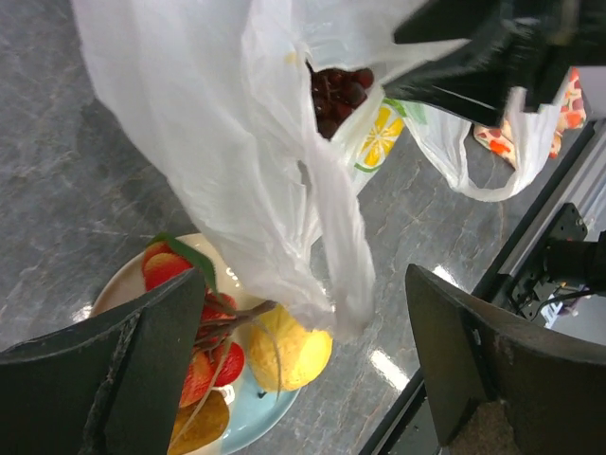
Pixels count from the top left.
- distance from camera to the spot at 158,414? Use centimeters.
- about 10.5 cm
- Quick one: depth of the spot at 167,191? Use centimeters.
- about 33.3 cm
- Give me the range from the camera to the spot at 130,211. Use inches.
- about 12.6 in
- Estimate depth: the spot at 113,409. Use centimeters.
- about 8.1 cm
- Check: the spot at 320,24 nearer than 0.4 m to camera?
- yes
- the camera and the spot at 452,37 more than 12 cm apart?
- yes
